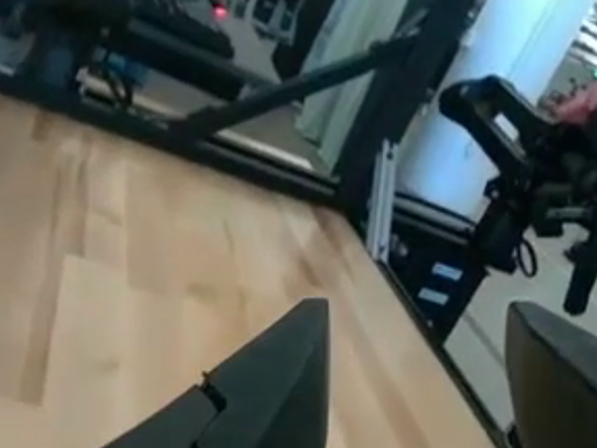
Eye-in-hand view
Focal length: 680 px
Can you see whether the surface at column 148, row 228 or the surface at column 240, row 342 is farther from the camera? My answer is the surface at column 148, row 228.
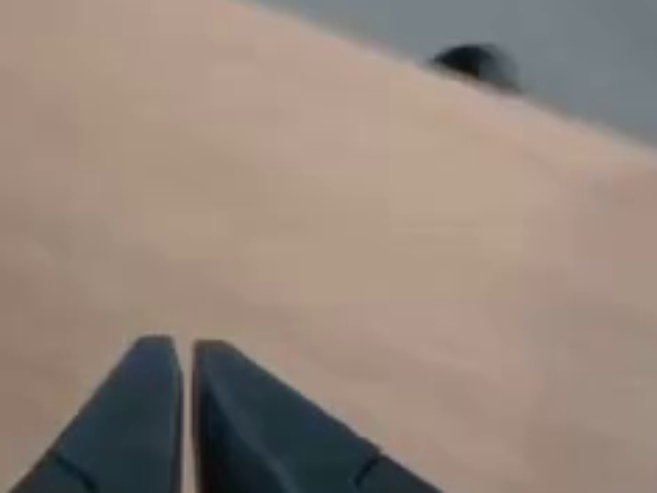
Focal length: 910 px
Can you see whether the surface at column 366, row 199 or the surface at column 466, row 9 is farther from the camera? My answer is the surface at column 466, row 9.
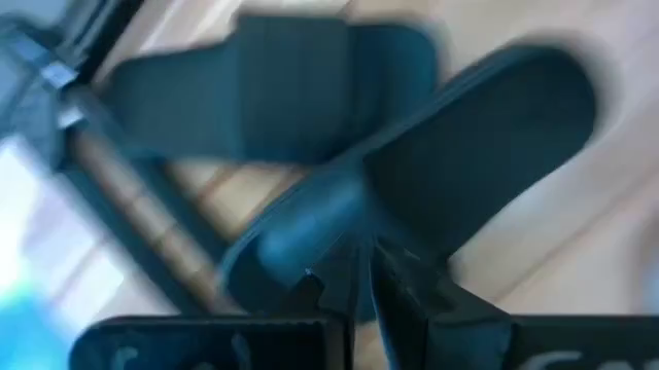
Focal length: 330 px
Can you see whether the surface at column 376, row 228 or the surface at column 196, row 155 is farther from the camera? My answer is the surface at column 196, row 155.
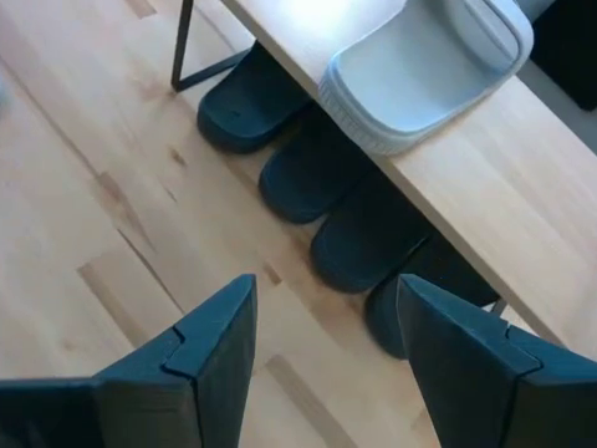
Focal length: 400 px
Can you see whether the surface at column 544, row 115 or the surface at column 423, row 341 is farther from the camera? My answer is the surface at column 544, row 115.
